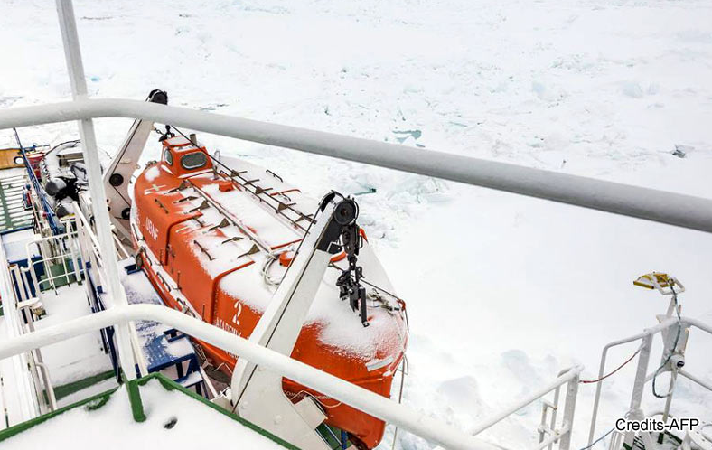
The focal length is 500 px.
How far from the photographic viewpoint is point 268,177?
6.39 metres

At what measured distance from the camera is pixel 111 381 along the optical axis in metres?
4.38

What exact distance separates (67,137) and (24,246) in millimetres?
13651

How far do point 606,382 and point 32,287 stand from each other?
7.46 m

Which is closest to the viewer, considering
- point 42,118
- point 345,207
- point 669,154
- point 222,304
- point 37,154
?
point 42,118

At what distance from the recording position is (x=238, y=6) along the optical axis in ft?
116

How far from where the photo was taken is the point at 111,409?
1076mm

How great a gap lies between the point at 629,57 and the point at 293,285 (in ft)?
78.4

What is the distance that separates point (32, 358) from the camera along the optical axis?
8.16ft

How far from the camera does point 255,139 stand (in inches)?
30.6

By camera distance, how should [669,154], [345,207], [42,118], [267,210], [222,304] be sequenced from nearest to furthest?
[42,118] < [345,207] < [222,304] < [267,210] < [669,154]

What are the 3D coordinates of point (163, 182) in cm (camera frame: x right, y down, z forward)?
(-228, -51, 604)

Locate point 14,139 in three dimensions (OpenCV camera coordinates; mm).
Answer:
(-9662, -2428, 14591)

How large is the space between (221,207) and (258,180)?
0.71m

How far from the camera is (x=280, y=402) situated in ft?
11.6

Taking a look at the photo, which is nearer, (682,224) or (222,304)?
(682,224)

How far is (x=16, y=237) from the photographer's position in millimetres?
6211

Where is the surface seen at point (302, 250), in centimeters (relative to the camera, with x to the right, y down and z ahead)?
(-35, 17, 331)

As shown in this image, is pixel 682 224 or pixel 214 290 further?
pixel 214 290

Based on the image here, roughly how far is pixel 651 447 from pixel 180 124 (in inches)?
89.6

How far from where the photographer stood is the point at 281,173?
15.7 metres

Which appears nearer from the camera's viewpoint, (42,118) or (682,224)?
(682,224)

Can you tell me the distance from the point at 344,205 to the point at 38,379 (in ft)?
5.97
